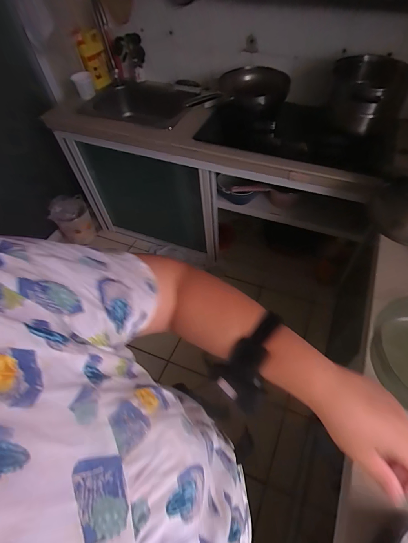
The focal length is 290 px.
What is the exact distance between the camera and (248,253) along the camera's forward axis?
1826 mm

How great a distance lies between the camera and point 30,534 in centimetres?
15.4

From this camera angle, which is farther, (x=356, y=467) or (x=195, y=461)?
(x=356, y=467)

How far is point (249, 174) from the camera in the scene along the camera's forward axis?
118.8 centimetres

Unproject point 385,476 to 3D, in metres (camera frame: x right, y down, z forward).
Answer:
(0.176, 0.199, 0.264)

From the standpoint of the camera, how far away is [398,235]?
2.739 feet

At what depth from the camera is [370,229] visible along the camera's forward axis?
1172mm

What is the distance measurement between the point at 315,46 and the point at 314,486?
71.61 inches

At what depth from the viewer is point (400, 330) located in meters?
0.66

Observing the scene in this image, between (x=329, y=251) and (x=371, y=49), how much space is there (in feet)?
3.00

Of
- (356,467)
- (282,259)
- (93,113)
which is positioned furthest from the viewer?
(282,259)

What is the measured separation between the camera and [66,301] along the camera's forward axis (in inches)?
8.33

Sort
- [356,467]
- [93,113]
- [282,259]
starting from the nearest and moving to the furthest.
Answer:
[356,467]
[93,113]
[282,259]

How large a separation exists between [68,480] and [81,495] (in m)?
0.01

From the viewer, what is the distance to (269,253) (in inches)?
69.90

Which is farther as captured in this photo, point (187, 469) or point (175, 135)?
point (175, 135)

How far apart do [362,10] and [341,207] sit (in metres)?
0.73

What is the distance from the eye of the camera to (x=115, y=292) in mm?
242

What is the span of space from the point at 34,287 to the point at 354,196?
3.813 ft

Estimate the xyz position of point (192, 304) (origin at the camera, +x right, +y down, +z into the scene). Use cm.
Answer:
(-1.2, 3.7, 32.1)

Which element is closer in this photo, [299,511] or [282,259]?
[299,511]

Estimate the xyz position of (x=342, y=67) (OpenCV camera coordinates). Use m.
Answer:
(0.566, -0.826, 1.156)

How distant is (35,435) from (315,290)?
1.74 meters
